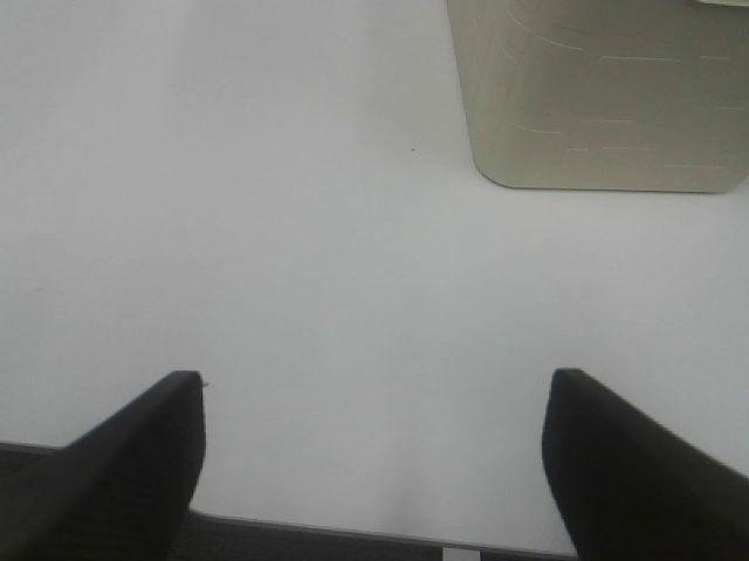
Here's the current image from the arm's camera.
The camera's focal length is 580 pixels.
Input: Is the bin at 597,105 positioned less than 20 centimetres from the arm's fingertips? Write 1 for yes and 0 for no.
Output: 0
